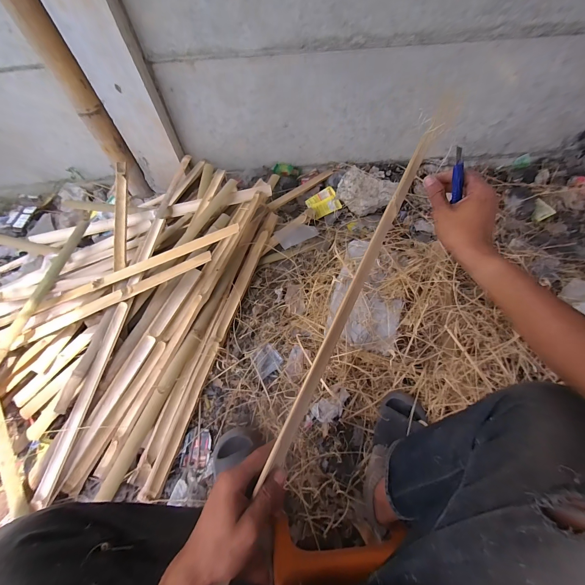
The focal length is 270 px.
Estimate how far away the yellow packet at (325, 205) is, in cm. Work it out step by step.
Edge pixels: (307, 207), (336, 193)
Actual span: about 13.2 cm
Span in pixels = sqrt((336 - 307)^2 + (207 - 193)^2) = 32 px
Distance from the camera = focal length * actual span / span in pixels = 270 * 13.2 / 32 = 111.4 cm
